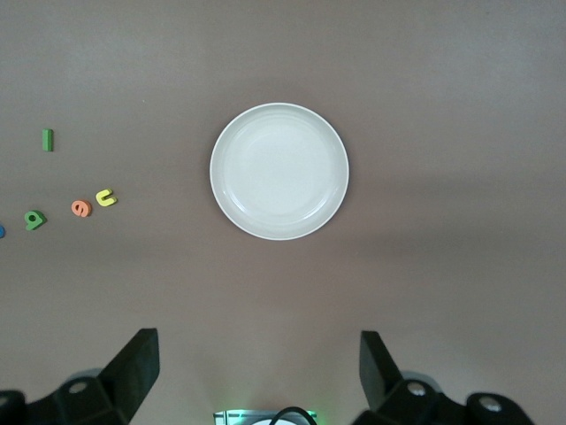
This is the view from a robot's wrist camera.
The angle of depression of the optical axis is 73 degrees.
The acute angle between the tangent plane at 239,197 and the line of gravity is 76 degrees.
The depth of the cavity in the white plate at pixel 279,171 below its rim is 18 mm.
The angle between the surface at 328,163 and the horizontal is 19 degrees.
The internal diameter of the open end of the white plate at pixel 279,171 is 187 mm.
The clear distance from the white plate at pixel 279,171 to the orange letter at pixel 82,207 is 198 mm.
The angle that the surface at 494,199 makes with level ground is 0 degrees.
